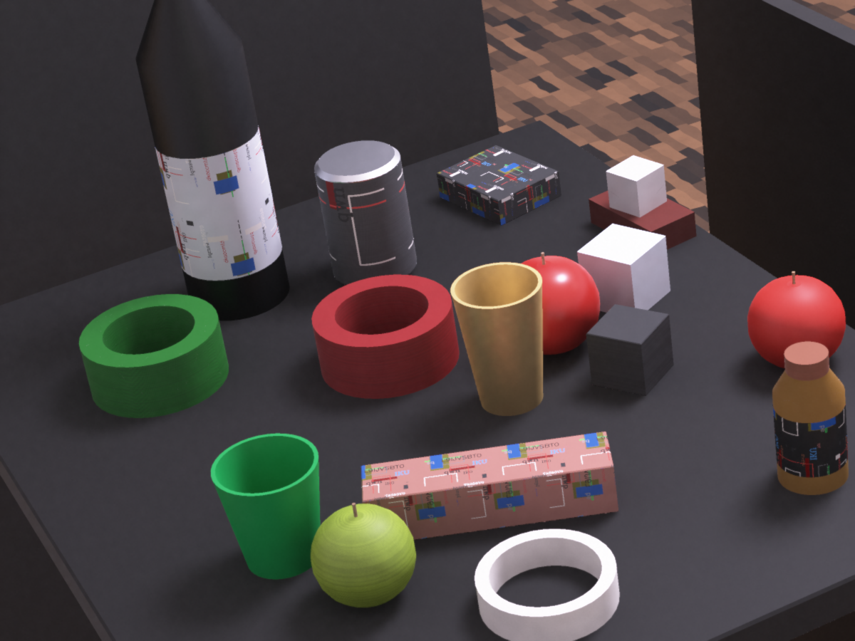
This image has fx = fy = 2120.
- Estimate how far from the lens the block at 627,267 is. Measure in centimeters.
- 170 centimetres
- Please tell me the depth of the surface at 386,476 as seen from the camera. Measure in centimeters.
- 151 centimetres
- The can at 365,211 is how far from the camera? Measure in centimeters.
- 179 centimetres
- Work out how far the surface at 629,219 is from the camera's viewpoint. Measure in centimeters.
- 182 centimetres
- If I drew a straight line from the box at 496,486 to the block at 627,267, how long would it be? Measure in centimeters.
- 29 centimetres
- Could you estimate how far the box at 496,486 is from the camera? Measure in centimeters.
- 149 centimetres
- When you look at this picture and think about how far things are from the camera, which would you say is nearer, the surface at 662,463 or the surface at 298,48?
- The surface at 662,463
